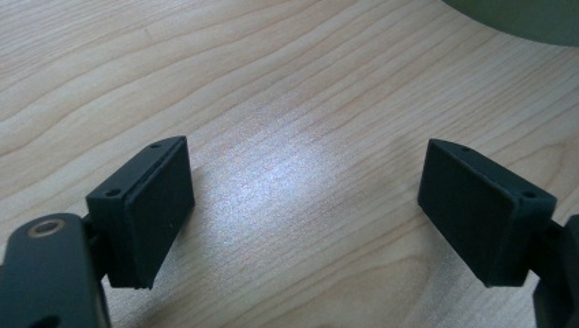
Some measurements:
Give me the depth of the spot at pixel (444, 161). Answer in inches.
3.3 in
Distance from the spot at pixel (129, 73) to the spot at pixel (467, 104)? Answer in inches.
5.6 in
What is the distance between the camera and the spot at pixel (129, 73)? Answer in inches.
4.7 in
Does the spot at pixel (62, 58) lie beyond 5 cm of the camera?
yes
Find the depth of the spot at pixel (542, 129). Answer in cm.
12.2 cm
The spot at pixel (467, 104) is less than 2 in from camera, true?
no
